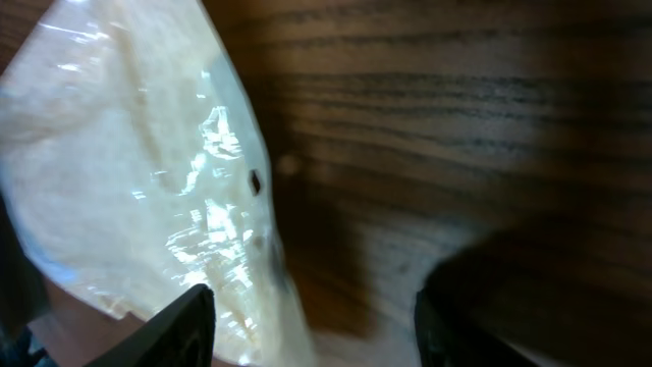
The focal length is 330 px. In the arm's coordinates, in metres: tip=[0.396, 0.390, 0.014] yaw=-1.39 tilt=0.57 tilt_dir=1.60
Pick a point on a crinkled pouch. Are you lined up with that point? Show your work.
Crinkled pouch: at (134, 156)
Spot straight below the gripper: (352, 272)
Error right in the picture ≈ -0.070 m
Error up in the picture ≈ 0.035 m
Picture right, in the arm's axes = (cos(yaw), sin(yaw)) = (cos(-1.39), sin(-1.39)) = (0.180, -0.984)
Picture up, in the arm's axes = (-sin(yaw), cos(yaw)) = (0.984, 0.180)
Move = error right × picture right + error up × picture up = -0.070 × (0.180, -0.984) + 0.035 × (0.984, 0.180) = (0.022, 0.075) m
Target = tip + move = (0.396, 0.390) + (0.022, 0.075) = (0.418, 0.465) m
Length of the move = √(0.022² + 0.075²) = 0.078 m
Lined up (within 0.02 m)? 0.078 ≥ 0.02, so no
